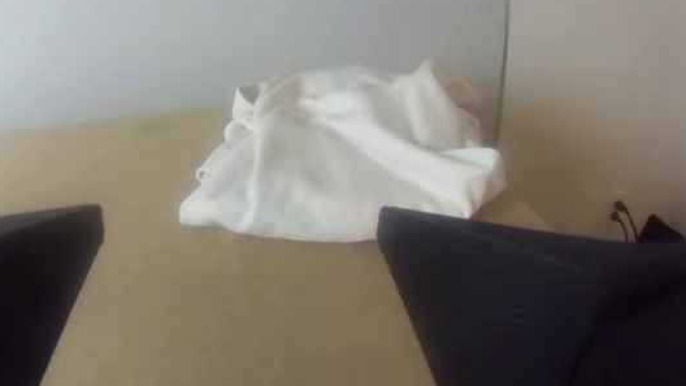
**What's the range from the camera to point x=454, y=172?
a) 0.04 meters
b) 0.08 meters
c) 0.15 meters
d) 0.30 meters**
d)

**How far is point x=580, y=194 away from point x=277, y=176?
a) 0.22 meters
b) 1.04 meters
c) 0.47 meters**
b)

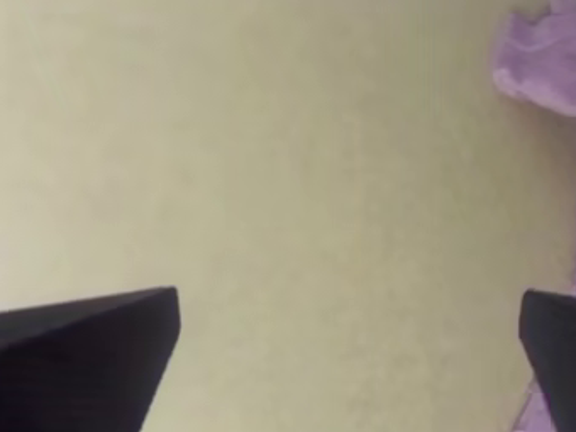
**What's the range from the camera to point x=337, y=199?
a) 0.57 meters
b) 0.13 meters
c) 0.06 meters
d) 0.27 meters**
d)

**How far is point x=209, y=14 away from point x=110, y=310?
a) 0.42 meters
b) 0.82 meters
c) 0.22 meters**
c)

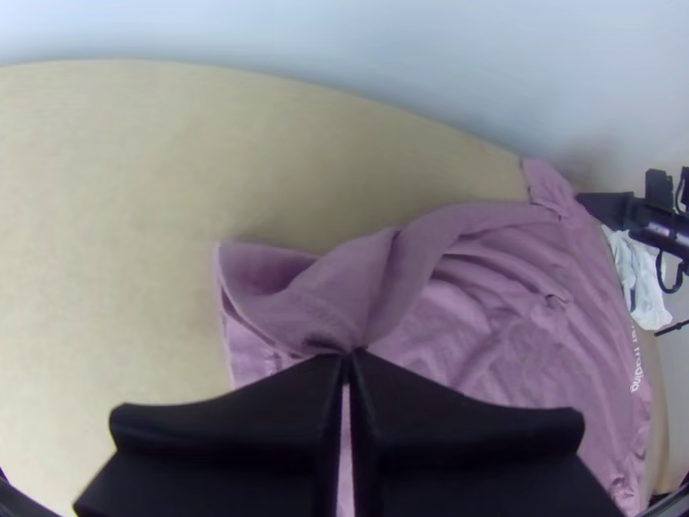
**What's the range from the camera to point x=427, y=202?
a) 0.12 meters
b) 0.26 meters**
b)

**How far is point x=429, y=4 away from point x=398, y=214?
a) 0.15 meters
b) 0.26 meters
c) 0.09 meters**
b)

